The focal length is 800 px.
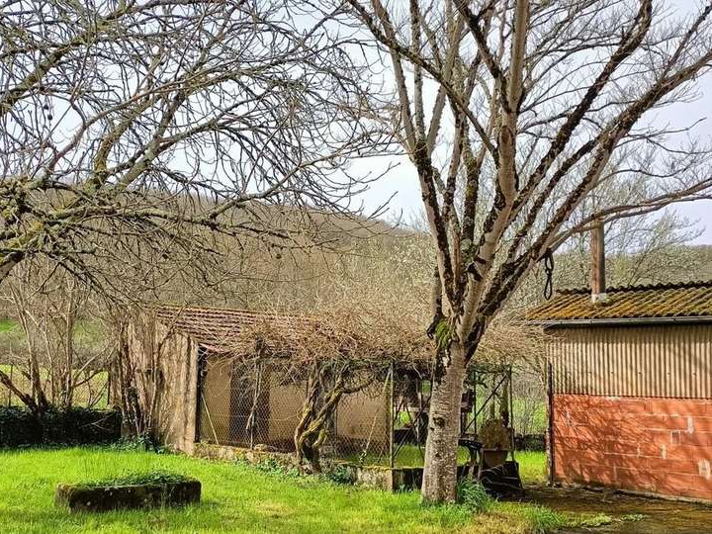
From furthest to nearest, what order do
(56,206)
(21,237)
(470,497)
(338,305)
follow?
(338,305)
(470,497)
(56,206)
(21,237)

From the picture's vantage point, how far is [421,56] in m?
9.56

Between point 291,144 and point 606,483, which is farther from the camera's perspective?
point 606,483

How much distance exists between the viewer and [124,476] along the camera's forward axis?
34.0 ft

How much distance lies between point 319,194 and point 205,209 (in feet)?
5.33

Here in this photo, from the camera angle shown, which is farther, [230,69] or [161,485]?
[161,485]

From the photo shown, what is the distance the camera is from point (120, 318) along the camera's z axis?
1661 cm

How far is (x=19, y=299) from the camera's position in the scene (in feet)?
57.5

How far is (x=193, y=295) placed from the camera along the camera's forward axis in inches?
391

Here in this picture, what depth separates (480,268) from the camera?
32.9 feet

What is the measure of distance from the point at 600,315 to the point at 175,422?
350 inches

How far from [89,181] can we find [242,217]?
10.6ft

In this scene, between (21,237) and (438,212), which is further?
(438,212)

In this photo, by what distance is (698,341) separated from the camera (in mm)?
13766

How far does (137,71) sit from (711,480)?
1146cm

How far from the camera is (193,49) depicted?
767 centimetres

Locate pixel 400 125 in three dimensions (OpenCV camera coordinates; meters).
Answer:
(0.60, -1.90, 10.75)

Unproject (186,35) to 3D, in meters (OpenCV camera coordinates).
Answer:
(-1.51, -2.06, 7.04)

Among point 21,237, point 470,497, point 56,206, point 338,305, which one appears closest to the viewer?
point 21,237

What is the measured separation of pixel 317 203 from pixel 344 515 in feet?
13.0

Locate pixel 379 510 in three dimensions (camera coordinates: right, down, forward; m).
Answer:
(0.29, 3.09, 10.15)

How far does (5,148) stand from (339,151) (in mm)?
3202

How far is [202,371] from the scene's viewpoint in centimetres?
1627
